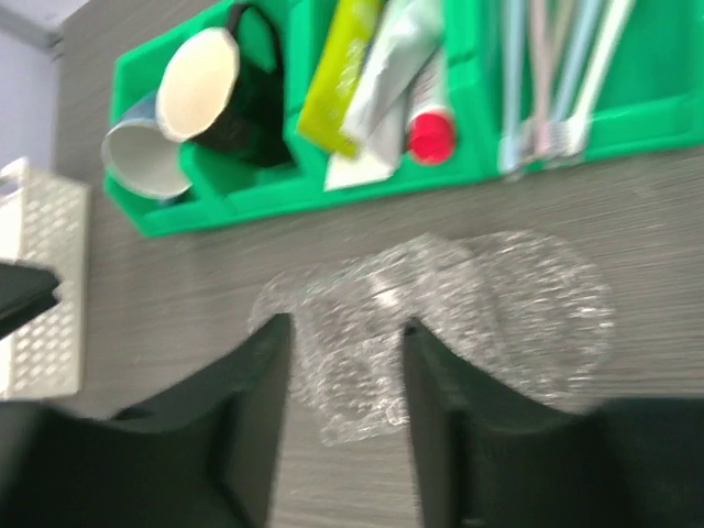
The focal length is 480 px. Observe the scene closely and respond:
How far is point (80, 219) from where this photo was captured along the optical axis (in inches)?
23.23

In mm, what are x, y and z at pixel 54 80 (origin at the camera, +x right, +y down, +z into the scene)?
(-439, -271, 701)

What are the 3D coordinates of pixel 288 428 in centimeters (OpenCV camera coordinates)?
(-5.2, 13.6, 39.1)

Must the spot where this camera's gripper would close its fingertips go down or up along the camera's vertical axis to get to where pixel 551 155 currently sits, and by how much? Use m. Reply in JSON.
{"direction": "up", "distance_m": 0.081}

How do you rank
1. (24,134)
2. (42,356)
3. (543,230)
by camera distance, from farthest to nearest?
(24,134)
(42,356)
(543,230)

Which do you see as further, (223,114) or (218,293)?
(218,293)

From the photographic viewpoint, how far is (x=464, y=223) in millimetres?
338

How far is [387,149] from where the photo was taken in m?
0.318

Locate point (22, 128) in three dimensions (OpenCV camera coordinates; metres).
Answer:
(-0.505, -0.209, 0.727)

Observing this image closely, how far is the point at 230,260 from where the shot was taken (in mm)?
453

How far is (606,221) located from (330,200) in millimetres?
189

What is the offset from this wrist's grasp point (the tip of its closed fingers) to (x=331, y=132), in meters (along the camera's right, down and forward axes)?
(-0.011, -0.107, 0.167)

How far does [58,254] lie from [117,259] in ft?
0.251

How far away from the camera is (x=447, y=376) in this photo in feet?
0.309

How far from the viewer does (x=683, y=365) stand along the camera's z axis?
0.261 m

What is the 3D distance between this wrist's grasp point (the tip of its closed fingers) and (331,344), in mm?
236

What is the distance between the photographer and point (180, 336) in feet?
1.558

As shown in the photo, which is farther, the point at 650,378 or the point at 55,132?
the point at 55,132

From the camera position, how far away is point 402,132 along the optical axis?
1.050 feet

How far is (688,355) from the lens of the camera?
261 mm

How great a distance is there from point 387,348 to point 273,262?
136 millimetres

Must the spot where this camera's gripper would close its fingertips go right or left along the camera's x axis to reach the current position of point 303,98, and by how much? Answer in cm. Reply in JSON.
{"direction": "left", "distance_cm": 3.0}

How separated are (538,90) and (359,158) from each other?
0.392 feet

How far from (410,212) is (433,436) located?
28.6 cm

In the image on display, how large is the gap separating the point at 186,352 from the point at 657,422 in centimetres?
47.7

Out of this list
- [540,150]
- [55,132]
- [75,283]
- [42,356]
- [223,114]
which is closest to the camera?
[540,150]

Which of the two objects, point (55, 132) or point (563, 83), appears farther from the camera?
point (55, 132)
